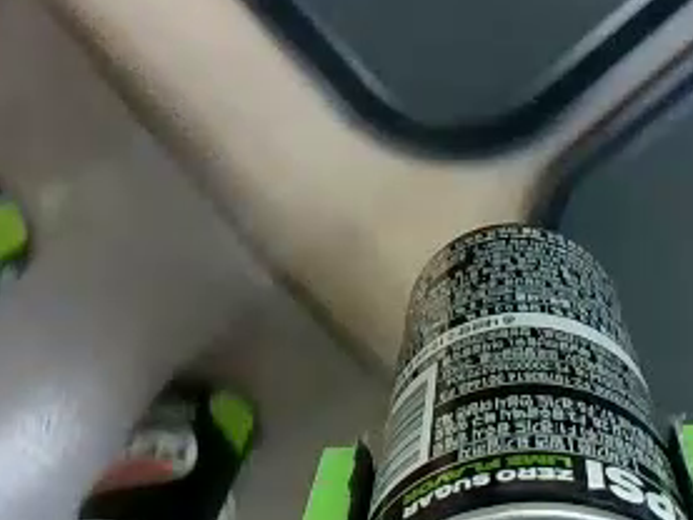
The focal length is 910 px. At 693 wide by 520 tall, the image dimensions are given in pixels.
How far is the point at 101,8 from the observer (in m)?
0.34

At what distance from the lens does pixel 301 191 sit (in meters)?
0.35

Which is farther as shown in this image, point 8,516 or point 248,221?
point 8,516

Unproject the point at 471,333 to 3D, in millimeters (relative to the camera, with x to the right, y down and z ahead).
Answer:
(22, 13, 161)

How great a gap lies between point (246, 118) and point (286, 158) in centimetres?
2.2

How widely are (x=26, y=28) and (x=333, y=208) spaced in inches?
5.76

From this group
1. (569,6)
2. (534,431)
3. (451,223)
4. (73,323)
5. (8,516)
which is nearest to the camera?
(534,431)

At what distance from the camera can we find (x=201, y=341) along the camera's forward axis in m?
0.38

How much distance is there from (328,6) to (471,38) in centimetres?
5.5

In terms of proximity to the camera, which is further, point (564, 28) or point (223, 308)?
point (223, 308)

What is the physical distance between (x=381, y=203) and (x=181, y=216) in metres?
0.08

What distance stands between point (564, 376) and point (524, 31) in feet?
0.69

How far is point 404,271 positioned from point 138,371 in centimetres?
12.4

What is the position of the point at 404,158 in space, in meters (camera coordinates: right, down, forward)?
(0.022, -0.038, 0.342)

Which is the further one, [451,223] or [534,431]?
[451,223]

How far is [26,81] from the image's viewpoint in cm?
35.4

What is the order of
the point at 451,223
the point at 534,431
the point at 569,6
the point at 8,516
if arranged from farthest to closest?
the point at 8,516, the point at 451,223, the point at 569,6, the point at 534,431

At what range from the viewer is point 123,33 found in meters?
0.34

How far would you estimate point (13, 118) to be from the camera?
0.36 meters

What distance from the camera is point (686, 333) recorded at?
346 mm

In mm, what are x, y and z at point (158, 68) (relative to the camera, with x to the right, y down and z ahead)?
(-74, -74, 346)

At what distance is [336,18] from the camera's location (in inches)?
13.00

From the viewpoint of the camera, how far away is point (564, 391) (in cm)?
13.5
